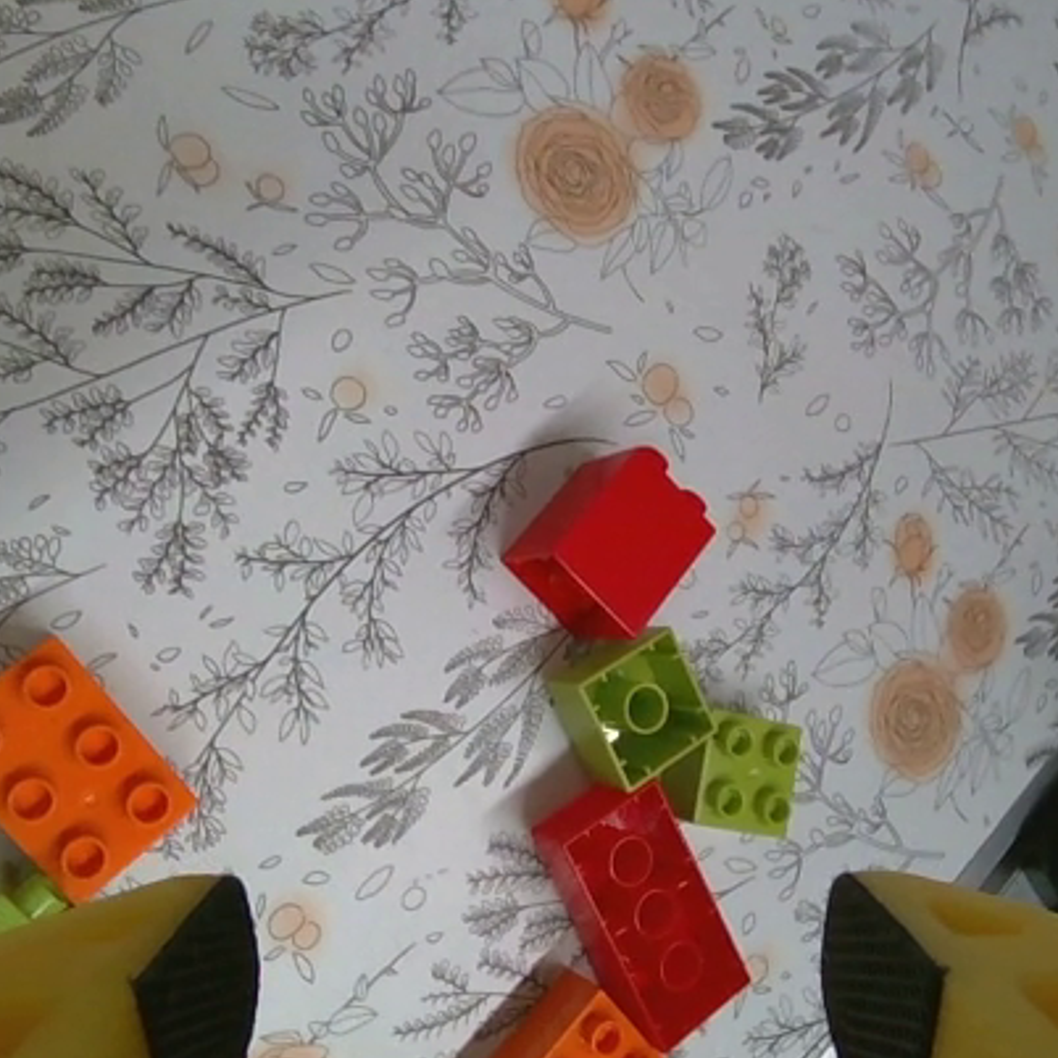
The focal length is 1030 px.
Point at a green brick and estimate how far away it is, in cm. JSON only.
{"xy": [630, 701], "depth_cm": 26.5}
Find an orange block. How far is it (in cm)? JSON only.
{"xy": [40, 743], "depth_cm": 20.8}
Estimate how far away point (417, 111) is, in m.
0.275
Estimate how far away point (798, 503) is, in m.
0.319
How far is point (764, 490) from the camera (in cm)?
31.4
